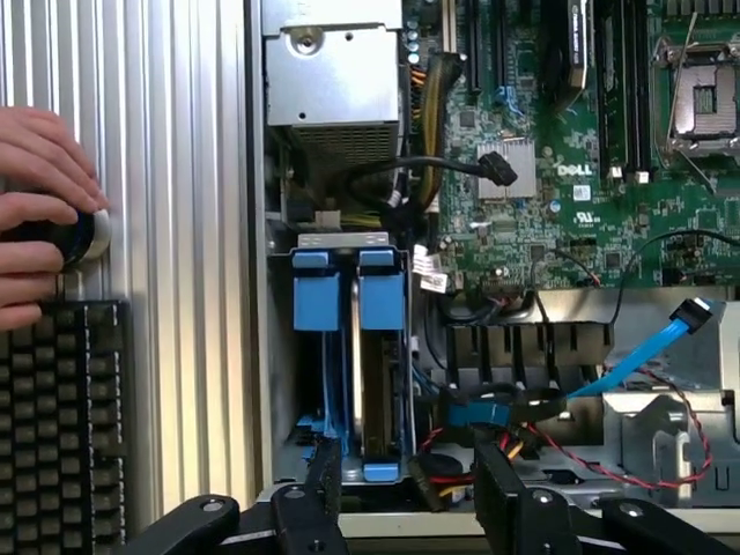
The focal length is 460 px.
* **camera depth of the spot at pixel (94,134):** 0.39 metres
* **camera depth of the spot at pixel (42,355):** 0.35 metres
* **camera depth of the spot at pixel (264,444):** 0.21 metres
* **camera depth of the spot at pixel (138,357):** 0.39 metres
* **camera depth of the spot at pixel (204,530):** 0.09 metres
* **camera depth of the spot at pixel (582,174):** 0.36 metres
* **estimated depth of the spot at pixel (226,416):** 0.39 metres
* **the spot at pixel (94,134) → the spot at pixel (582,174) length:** 0.41 metres
